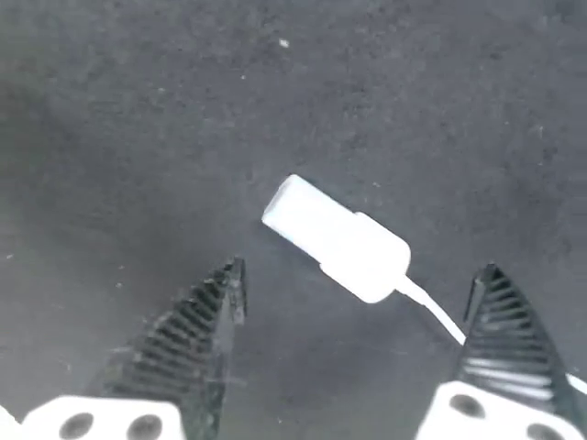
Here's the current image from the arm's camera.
Q1. Between pixel (378, 346) and pixel (353, 232), which is at greater depth?
A1. pixel (378, 346)

Q2. What's the depth of pixel (112, 304) in this frame? (in millimetres) A rough figure will do. Leave out the unit.
A2. 160

Q3. How far is pixel (284, 126) from where the picture was taken? (in millimetres) A rough figure will do. Leave out the unit.
A3. 129

Q4. From the camera, how far is pixel (175, 315)? (in millimetres) A rough figure will do. Leave out the unit.
A4. 102

Q5. Give me the direct distance from pixel (170, 385) to pixel (378, 346). (in millimetres) A rough figure will do. Leave out the unit.
A5. 112

Q6. How far off is pixel (170, 385) from whoever took this picture? (in millimetres) A rough figure will do. Leave out the unit.
A6. 85

Q7. Checking: how far is pixel (120, 55) from my camera right now? (in millimetres) A rough figure will do. Leave out the unit.
A7. 118

